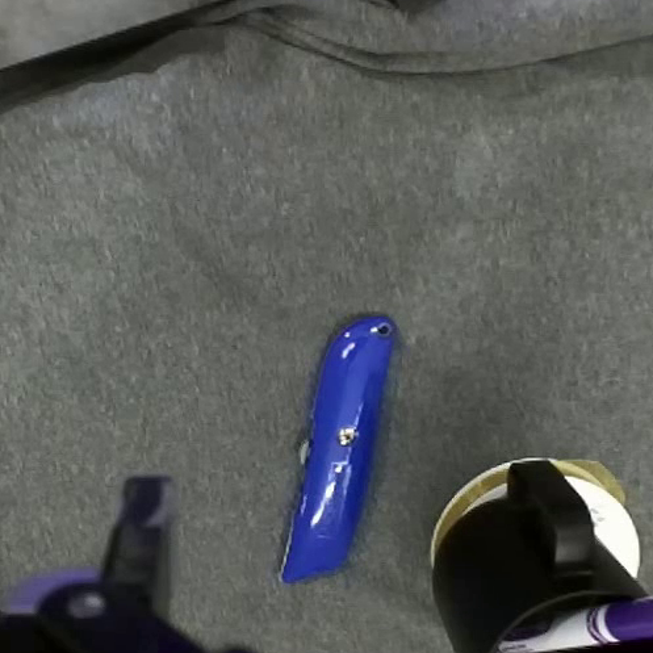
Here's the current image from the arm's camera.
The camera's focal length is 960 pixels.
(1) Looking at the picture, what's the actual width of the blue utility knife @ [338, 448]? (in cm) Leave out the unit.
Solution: 3.3
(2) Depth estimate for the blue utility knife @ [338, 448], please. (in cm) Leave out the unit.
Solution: 45.8
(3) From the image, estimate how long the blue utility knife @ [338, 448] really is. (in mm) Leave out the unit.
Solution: 133
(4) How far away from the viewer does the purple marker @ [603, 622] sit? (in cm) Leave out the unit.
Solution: 36.4
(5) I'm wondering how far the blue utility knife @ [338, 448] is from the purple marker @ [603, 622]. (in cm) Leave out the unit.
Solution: 14.6
